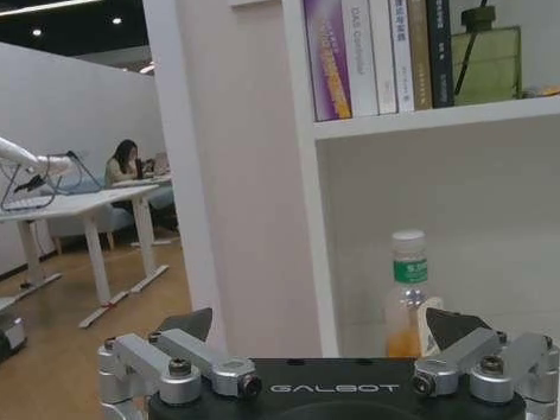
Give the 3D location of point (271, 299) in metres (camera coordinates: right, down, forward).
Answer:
(-0.015, 0.156, 0.817)

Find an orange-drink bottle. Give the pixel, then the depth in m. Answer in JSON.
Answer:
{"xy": [407, 304], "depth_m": 0.546}

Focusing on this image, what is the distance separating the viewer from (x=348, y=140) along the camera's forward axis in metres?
0.736

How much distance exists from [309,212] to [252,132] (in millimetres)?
286

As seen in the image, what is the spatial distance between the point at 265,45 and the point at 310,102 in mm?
271

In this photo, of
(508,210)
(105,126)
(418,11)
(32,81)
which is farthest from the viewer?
(105,126)

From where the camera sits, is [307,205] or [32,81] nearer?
[307,205]

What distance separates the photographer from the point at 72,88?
17.007ft

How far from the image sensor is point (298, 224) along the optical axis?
2.564 ft

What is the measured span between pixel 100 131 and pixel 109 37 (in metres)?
1.370

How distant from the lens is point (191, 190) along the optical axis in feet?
2.590

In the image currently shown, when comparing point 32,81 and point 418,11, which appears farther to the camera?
point 32,81

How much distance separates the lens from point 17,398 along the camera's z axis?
7.225 feet

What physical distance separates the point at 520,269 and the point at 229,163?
19.80 inches

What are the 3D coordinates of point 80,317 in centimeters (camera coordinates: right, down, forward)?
(-132.3, 71.3, 313.4)

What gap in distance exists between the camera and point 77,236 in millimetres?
5255

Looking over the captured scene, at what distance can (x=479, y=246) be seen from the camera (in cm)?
74.0

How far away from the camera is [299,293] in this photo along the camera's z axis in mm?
806
